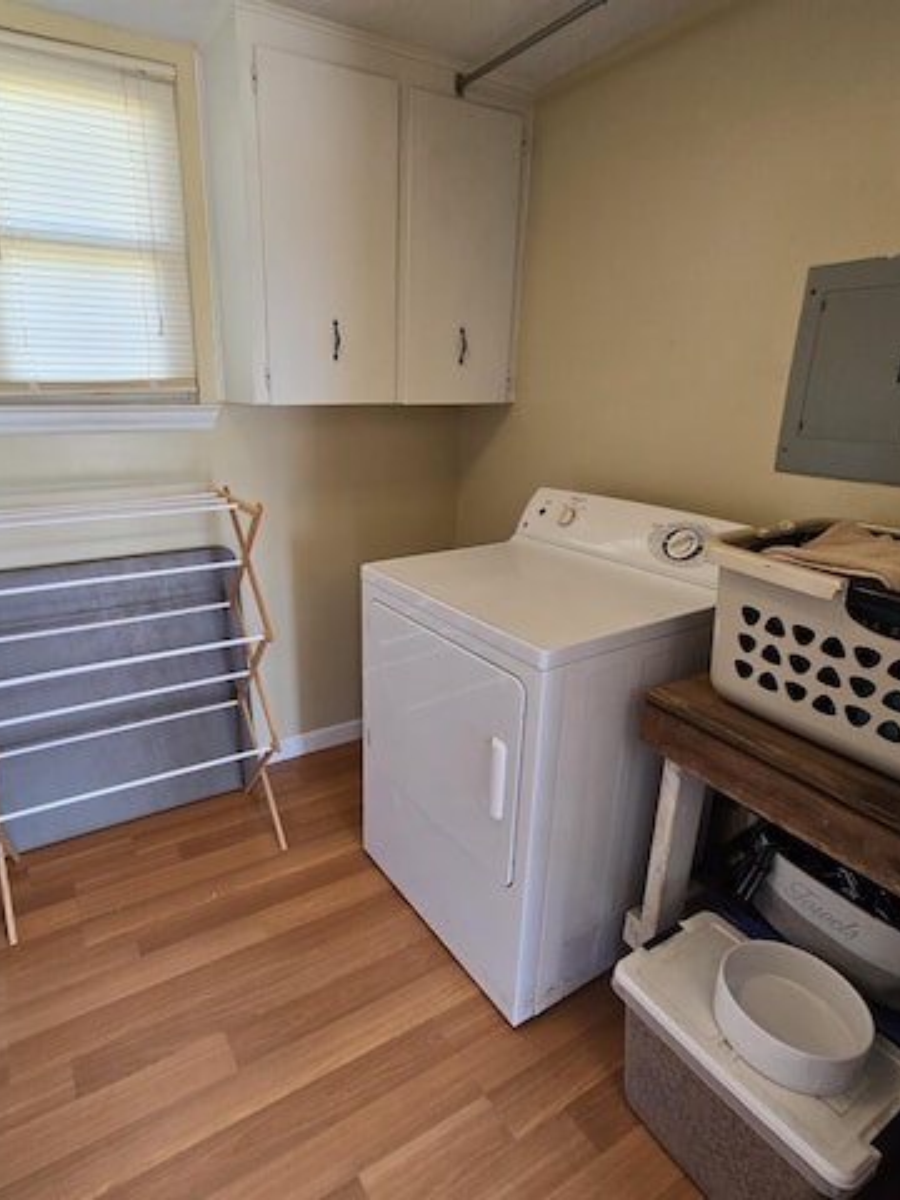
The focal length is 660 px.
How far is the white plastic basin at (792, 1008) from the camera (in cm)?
119.2
